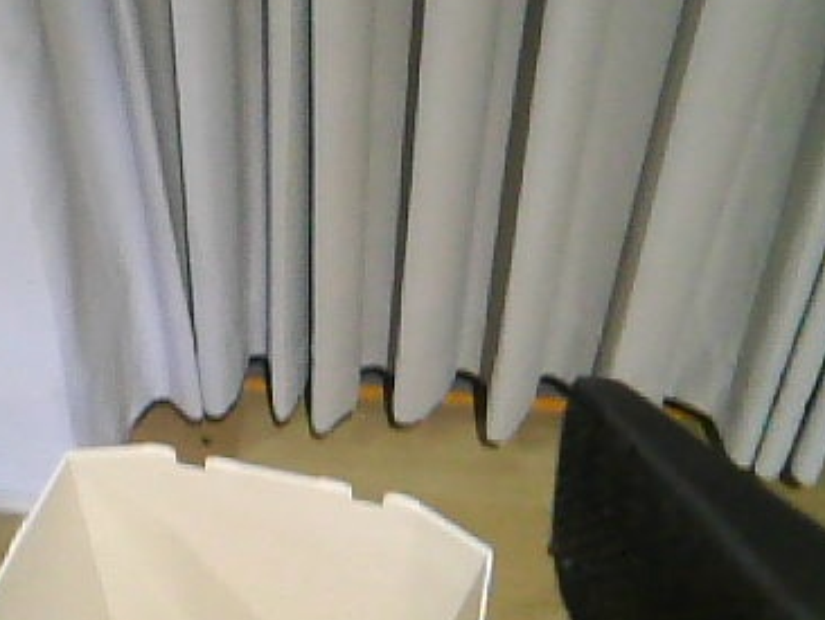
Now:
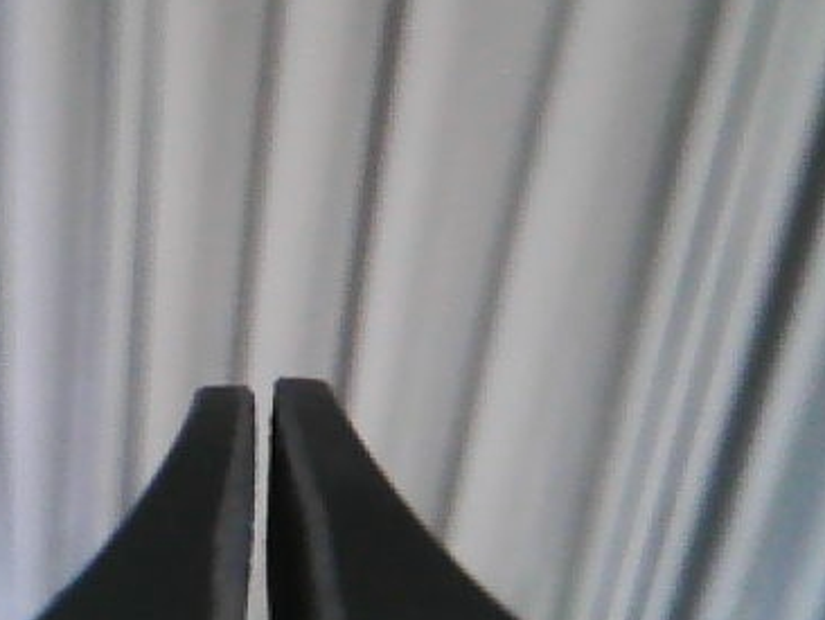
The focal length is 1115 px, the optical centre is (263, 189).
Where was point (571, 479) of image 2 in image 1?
[755, 256]
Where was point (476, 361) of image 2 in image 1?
[658, 142]
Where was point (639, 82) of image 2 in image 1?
out of view
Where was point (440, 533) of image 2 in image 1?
[615, 308]
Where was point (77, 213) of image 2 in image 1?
[246, 6]
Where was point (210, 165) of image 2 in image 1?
out of view
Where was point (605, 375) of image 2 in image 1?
[797, 152]
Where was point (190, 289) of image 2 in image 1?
[361, 79]
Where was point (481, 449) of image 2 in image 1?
[660, 229]
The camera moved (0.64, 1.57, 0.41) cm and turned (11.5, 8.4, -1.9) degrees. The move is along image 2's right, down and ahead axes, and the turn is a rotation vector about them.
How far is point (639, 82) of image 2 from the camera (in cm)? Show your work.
Match in image 1: out of view, so can't triangulate
Depth ≈ 102.4 cm
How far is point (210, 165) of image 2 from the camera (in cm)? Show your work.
Match in image 1: out of view, so can't triangulate
Depth ≈ 104.4 cm
